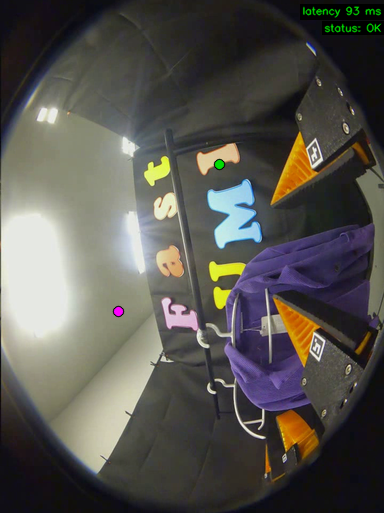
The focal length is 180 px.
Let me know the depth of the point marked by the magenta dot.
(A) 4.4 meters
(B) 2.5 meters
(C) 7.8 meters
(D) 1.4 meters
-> B
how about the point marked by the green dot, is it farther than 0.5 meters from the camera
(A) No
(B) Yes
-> B
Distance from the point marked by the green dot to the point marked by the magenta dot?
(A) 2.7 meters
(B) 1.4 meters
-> A
